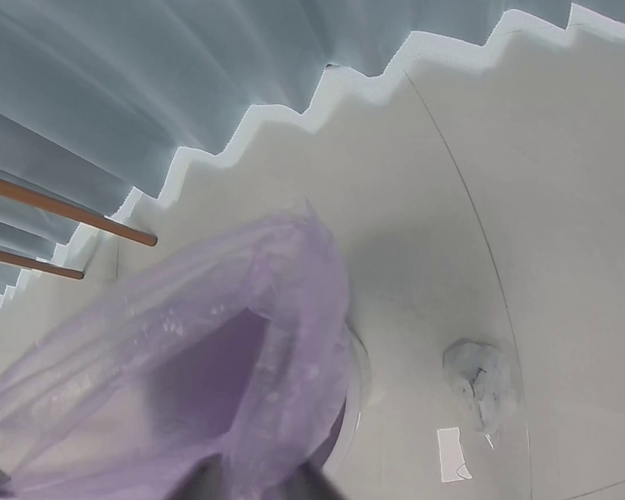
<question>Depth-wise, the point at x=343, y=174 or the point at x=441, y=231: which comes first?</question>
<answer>The point at x=441, y=231, by the look of it.</answer>
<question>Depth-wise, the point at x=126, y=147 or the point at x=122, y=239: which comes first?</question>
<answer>The point at x=126, y=147, by the look of it.</answer>
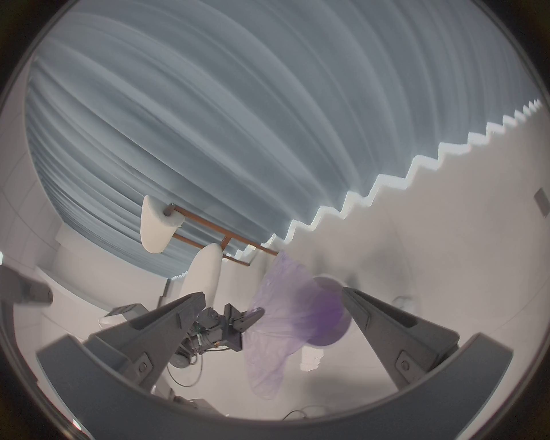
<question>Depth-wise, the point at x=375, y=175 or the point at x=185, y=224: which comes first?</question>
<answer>The point at x=375, y=175, by the look of it.</answer>
